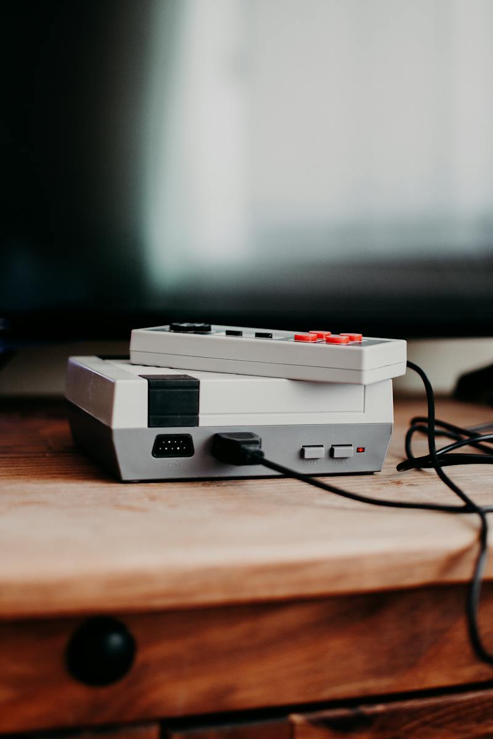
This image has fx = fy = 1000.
Looking at this photo, would you say the black knob @ x=100, y=651 is nearer to the camera than the game controller?
yes
Looking at this photo, would you say pixel x=419, y=566 is nearer to the camera than the white game console @ x=214, y=404?
yes
Looking at this photo, would you say pixel x=132, y=629 is nearer to the camera than the cable plug?
yes
Looking at this photo, would you say pixel x=172, y=483 is nearer to the camera than pixel x=411, y=617?
no
distance the black knob @ x=100, y=651 and the game controller @ x=270, y=353
Answer in mm.
175 mm
